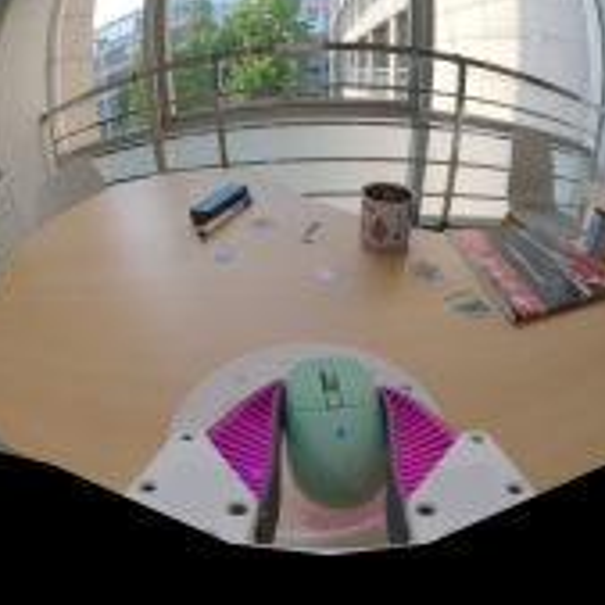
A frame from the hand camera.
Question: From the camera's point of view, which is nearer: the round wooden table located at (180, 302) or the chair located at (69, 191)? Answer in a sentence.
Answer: Pretty sure it's the round wooden table.

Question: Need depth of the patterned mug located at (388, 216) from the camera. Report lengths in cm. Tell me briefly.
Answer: Close to 36.9 cm.

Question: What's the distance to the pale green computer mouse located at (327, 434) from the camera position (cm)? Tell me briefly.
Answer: Maybe 12.4 cm.

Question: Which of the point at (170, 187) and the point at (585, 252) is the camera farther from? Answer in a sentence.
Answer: I'd go with the point at (170, 187).

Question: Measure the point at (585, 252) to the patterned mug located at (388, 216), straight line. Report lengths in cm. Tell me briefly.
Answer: Somewhere around 41.4 cm.

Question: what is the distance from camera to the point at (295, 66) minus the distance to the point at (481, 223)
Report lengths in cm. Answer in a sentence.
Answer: That's about -45.0 cm.

